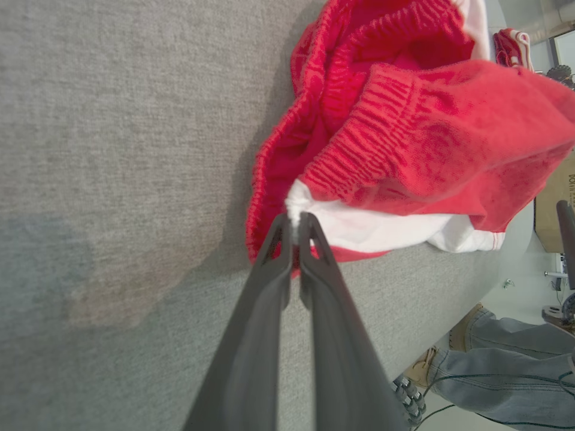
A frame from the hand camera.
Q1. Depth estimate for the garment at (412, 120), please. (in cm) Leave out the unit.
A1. 9.3

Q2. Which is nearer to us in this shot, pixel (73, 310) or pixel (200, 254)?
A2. pixel (73, 310)

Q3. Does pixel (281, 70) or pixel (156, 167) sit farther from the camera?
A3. pixel (281, 70)

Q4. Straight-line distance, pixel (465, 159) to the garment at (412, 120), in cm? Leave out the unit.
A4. 2.2

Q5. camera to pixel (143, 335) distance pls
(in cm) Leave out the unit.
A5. 10.0

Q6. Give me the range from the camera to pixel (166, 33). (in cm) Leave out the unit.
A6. 10.1

